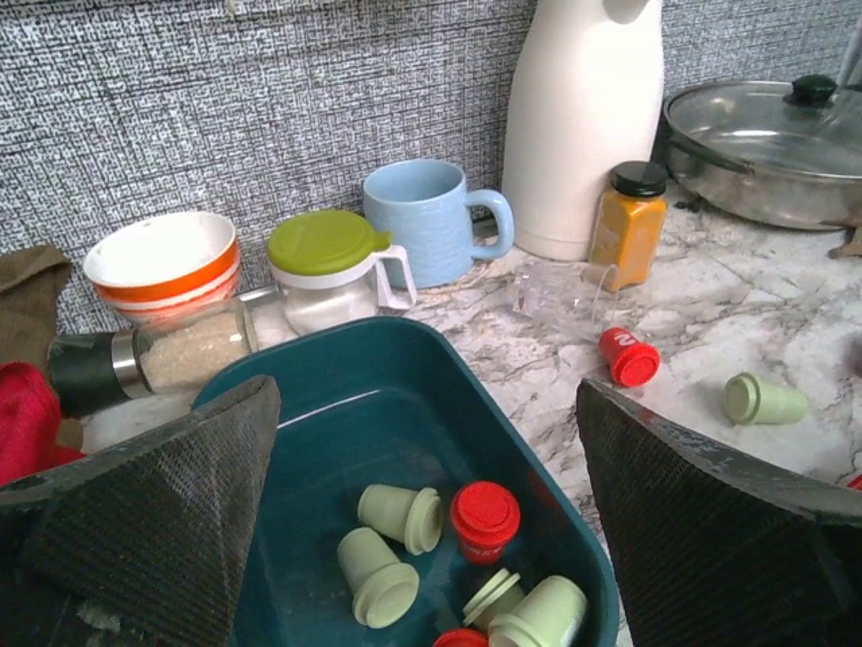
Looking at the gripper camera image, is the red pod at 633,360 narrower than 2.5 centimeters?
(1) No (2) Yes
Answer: 1
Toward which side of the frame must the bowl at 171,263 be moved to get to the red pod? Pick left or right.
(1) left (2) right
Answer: 2
